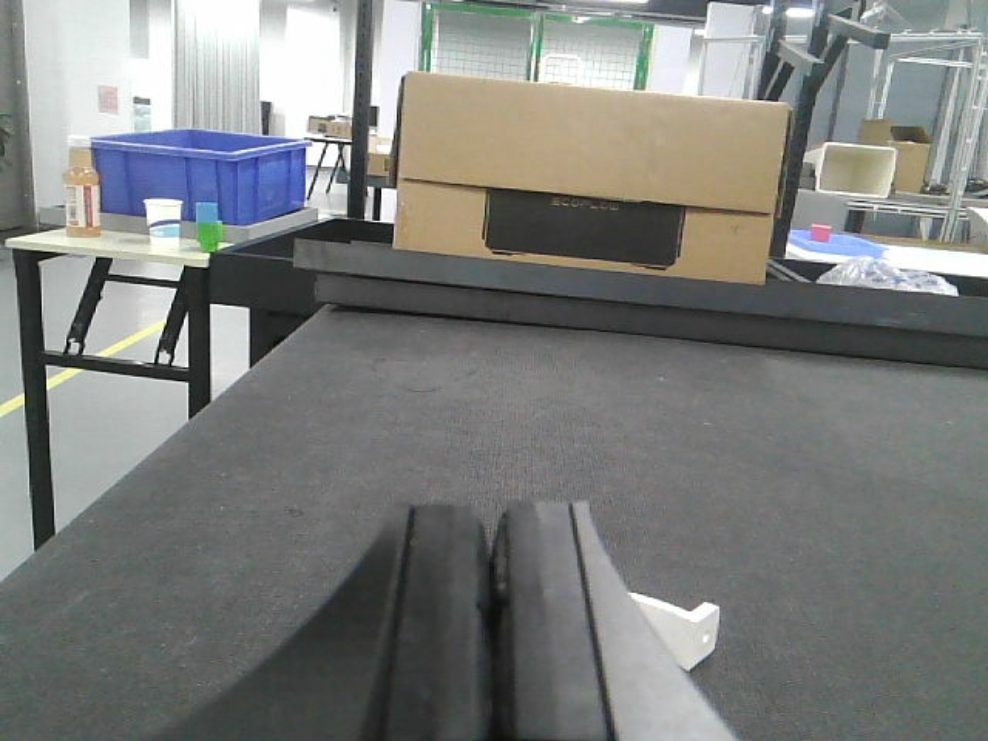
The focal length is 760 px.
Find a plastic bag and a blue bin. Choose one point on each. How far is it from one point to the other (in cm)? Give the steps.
Plastic bag: pixel (862, 270), depth ≈ 150.5 cm
Blue bin: pixel (252, 173), depth ≈ 158.5 cm
Offset across the image ≈ 123.6 cm
Depth offset = 158.5 - 150.5 = 8.0 cm
Straight-line distance = sqrt(offset across the image^2 + depth offset^2) = sqrt(123.6^2 + 8.0^2) = 123.9 cm
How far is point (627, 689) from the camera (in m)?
0.075
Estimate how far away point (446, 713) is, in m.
0.073
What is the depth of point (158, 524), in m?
0.457
